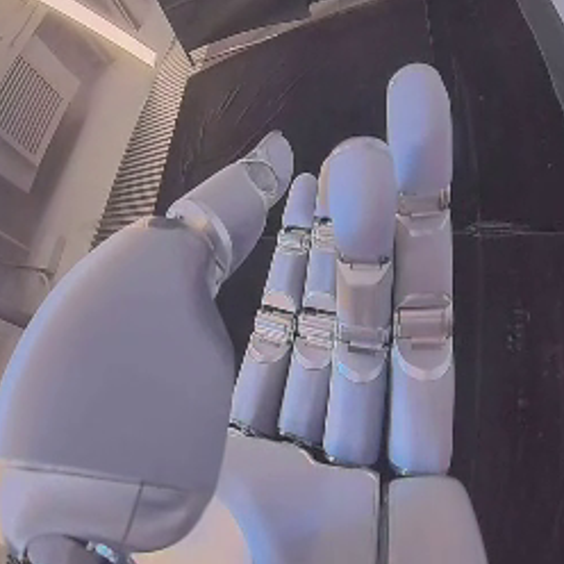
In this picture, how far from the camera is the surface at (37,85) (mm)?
1238 mm.
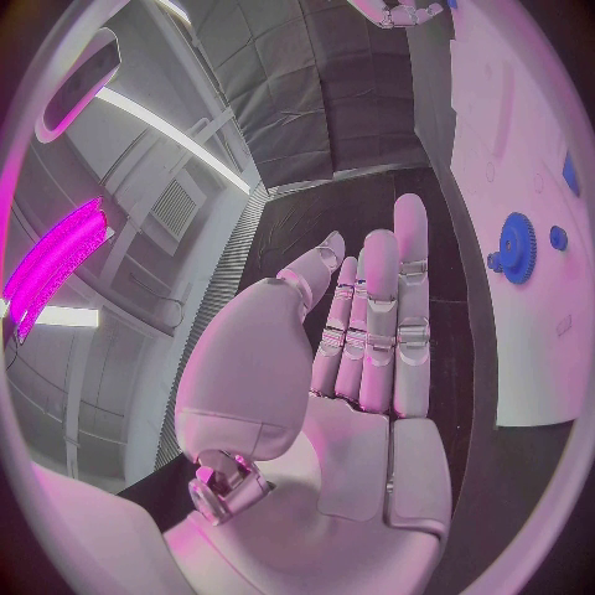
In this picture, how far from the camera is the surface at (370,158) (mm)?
930 mm.
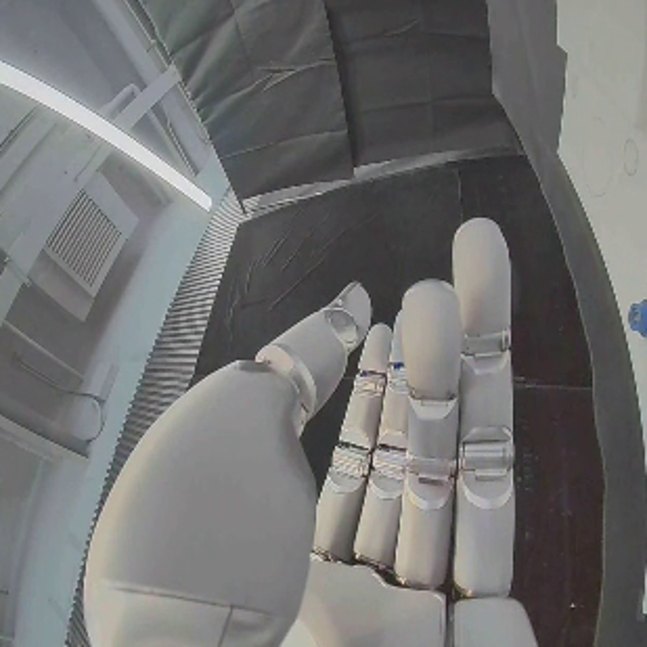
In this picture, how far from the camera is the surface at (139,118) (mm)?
1485 mm.
